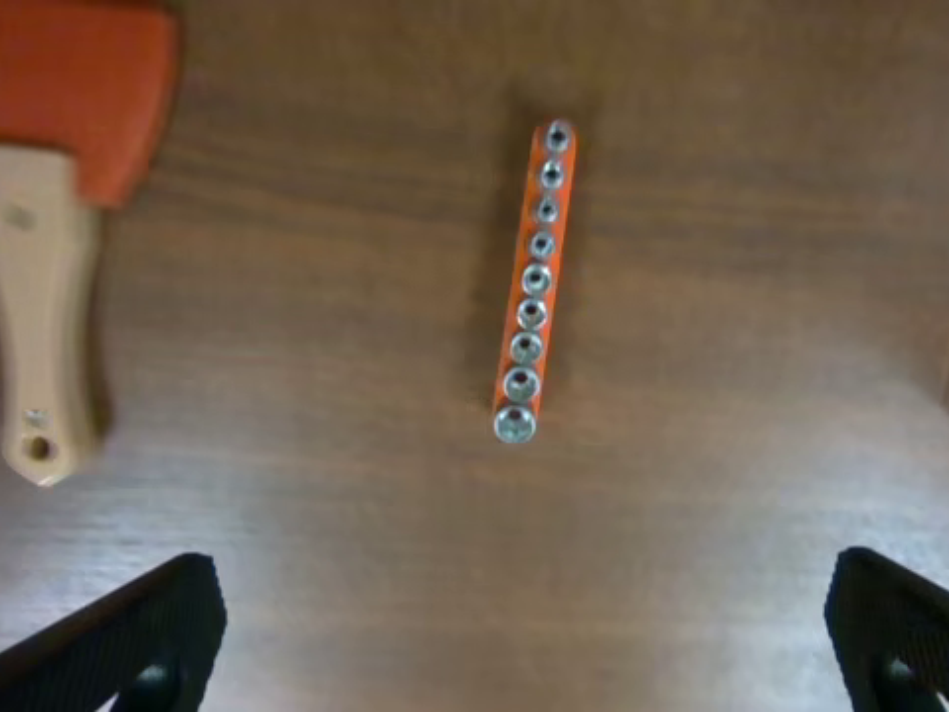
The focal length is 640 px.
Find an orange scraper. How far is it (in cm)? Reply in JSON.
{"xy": [34, 78], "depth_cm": 22.2}
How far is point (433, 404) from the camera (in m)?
0.27
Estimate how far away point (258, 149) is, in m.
0.24
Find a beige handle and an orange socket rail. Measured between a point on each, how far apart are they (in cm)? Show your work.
Beige handle: at (28, 218), depth ~ 22.6 cm
Orange socket rail: at (552, 165), depth ~ 22.5 cm
Gap in the image plane ~ 18.7 cm
Depth gap = 22.6 - 22.5 = 0.1 cm
Distance = sqrt(gap in the image plane**2 + depth gap**2) = sqrt(18.7**2 + 0.1**2) = 18.7 cm
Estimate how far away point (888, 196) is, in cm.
25.1
